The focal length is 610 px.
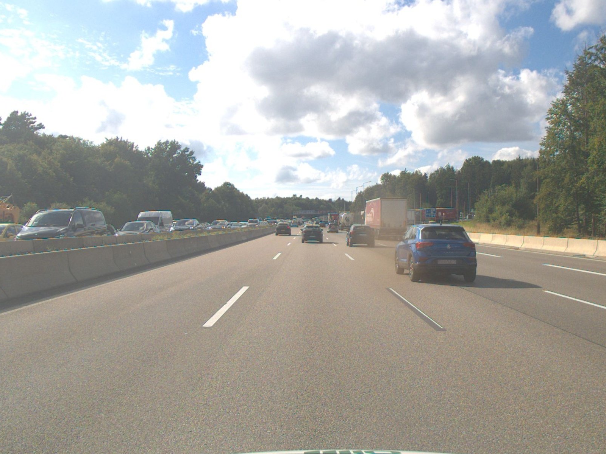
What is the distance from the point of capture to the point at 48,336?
27.3 ft

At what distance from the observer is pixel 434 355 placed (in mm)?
7191

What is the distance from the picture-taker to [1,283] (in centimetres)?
1195

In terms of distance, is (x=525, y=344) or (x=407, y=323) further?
(x=407, y=323)

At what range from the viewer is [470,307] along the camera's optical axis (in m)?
11.3

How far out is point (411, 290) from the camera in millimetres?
14480

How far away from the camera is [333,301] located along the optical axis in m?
12.3

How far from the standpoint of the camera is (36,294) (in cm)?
1303

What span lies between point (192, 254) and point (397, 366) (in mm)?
24170

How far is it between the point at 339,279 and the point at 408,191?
40.9 metres

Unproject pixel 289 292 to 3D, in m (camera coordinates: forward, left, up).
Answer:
(13.78, 0.29, -1.41)

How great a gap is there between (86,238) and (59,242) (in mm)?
2196

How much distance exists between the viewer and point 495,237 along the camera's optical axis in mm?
47197

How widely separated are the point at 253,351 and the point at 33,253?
1009 cm

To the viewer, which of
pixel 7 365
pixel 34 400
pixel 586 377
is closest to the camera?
pixel 34 400

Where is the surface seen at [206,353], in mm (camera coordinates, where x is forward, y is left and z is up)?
(7343, 1147, -1443)

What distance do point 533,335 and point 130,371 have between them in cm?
551

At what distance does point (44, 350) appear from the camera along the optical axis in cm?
737

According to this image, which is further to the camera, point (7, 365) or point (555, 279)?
point (555, 279)

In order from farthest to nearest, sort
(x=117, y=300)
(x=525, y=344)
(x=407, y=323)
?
(x=117, y=300) > (x=407, y=323) > (x=525, y=344)

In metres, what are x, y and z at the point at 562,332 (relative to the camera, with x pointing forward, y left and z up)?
(8.71, -3.73, -1.45)

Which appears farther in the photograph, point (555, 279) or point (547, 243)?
point (547, 243)

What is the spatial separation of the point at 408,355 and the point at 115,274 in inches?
500
